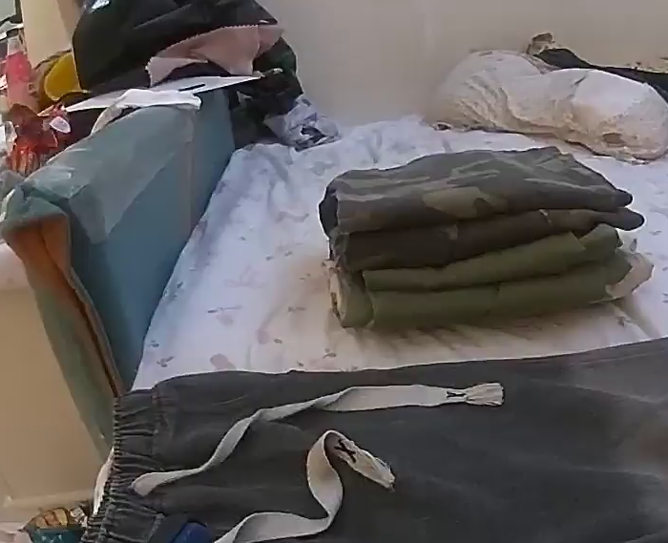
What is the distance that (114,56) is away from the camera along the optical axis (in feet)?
3.254

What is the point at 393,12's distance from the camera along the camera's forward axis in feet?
5.013

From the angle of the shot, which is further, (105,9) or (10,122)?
(105,9)

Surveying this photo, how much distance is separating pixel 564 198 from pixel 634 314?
153mm

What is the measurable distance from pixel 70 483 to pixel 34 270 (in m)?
0.564

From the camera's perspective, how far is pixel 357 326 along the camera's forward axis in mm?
578

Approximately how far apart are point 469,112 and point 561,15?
53.8cm

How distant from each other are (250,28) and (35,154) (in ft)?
1.776

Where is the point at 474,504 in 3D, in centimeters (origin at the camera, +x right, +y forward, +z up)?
(9.1, 36.4, -15.6)

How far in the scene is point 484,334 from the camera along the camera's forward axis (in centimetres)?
55.1

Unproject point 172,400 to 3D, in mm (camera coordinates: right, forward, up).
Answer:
(-132, 452, -98)

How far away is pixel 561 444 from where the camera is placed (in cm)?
40.8

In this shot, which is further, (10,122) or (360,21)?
(360,21)

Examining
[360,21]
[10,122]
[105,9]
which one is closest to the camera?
[10,122]

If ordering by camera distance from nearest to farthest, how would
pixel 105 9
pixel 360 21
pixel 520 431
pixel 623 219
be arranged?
pixel 520 431
pixel 623 219
pixel 105 9
pixel 360 21

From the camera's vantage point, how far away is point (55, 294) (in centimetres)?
46.4

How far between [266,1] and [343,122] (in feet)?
1.358

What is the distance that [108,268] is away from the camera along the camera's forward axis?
497 mm

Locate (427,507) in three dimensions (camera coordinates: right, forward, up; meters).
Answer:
(0.059, 0.367, -0.157)

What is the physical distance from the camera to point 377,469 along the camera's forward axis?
37.9 cm

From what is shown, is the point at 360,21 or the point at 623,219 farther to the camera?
the point at 360,21

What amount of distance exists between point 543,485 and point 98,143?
521mm

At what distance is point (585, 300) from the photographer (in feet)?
1.719
